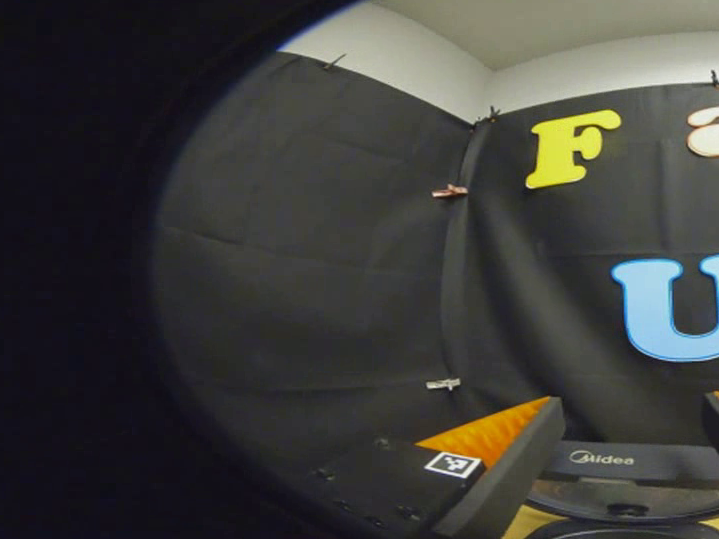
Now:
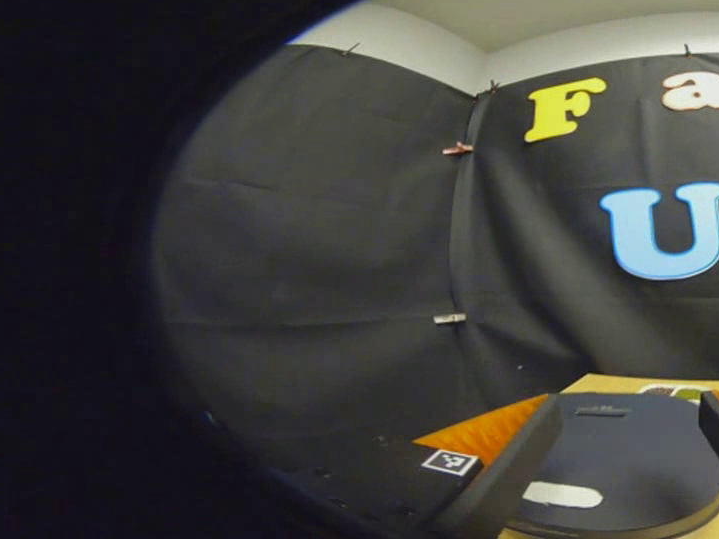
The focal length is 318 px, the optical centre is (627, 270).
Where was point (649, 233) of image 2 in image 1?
[667, 311]
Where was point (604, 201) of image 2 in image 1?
[617, 271]
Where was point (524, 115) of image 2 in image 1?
[526, 154]
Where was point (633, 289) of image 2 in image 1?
[646, 368]
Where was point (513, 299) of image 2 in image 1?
[512, 367]
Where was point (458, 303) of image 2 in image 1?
[452, 368]
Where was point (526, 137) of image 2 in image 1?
[527, 183]
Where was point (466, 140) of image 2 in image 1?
[459, 181]
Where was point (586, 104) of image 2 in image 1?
[598, 144]
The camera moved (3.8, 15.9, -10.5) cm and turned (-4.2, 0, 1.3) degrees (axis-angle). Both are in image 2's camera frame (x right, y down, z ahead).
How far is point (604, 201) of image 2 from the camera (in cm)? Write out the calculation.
In image 1: (617, 271)
Lens distortion: too large to triangulate
Depth by eye ≈ 89.1 cm
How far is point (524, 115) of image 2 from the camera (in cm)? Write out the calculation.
In image 1: (526, 154)
Lens distortion: too large to triangulate
Depth by eye ≈ 100.4 cm
